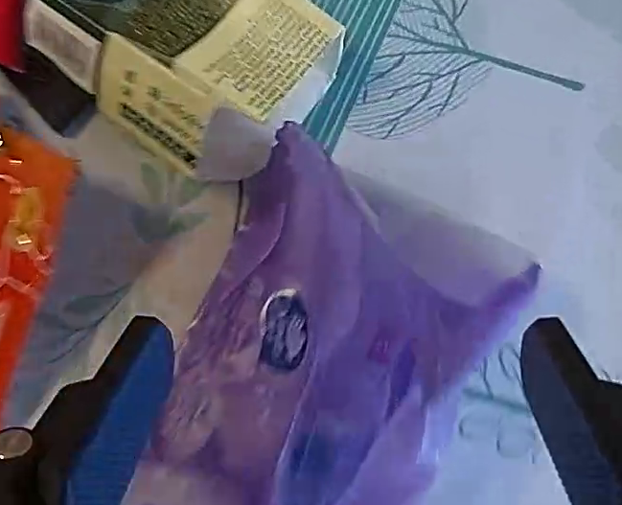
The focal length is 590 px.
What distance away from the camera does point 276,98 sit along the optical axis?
17.7cm

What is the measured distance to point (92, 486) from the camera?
0.260ft

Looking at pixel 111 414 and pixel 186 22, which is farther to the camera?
pixel 186 22

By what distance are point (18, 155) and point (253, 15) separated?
3.77 inches

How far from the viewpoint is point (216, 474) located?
0.17 meters

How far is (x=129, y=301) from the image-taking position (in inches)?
8.08

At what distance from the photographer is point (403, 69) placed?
22.8 cm

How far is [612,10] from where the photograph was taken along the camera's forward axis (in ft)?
0.77

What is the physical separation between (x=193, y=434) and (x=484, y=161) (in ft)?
0.47

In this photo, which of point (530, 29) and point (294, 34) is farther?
point (530, 29)

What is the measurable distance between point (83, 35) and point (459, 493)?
193 millimetres

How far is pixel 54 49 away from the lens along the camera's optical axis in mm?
183

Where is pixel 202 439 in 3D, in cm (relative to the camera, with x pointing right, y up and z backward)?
(-3.4, -5.8, -17.5)

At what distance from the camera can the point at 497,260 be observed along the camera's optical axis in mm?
203

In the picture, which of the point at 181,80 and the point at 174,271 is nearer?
the point at 181,80

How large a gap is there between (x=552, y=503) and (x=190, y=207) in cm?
16.7

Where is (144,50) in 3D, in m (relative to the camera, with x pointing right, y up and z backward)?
(-0.052, 0.060, -0.167)
